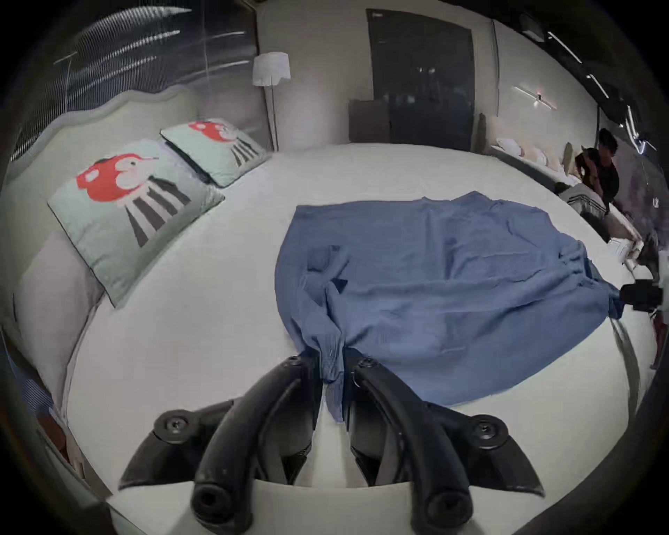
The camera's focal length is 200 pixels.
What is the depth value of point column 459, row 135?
Approximately 202.9 cm
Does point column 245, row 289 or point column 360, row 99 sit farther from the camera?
Point column 360, row 99
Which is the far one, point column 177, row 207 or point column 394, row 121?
Point column 394, row 121
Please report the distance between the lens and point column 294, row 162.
Approximately 74.1 cm
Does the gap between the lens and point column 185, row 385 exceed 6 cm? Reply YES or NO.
YES
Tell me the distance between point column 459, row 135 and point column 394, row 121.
Approximately 99.8 cm
